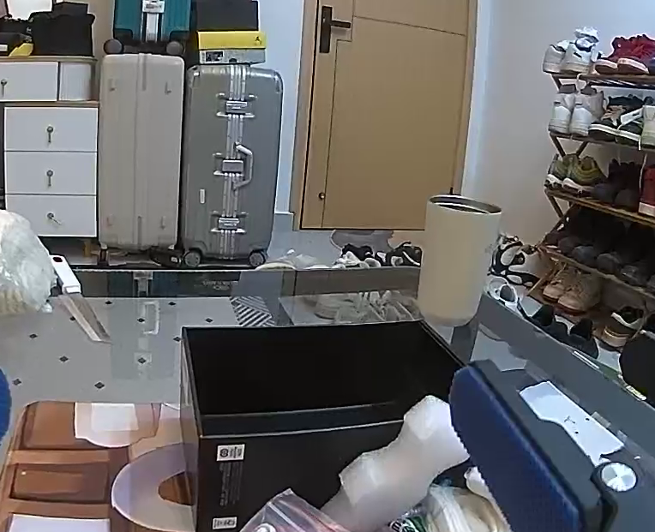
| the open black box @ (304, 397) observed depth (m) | 0.37 |
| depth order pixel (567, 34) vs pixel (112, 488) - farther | pixel (567, 34) |
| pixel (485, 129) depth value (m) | 2.61 |
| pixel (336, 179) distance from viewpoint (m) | 2.51 |
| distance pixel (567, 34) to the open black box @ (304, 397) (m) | 2.20 |
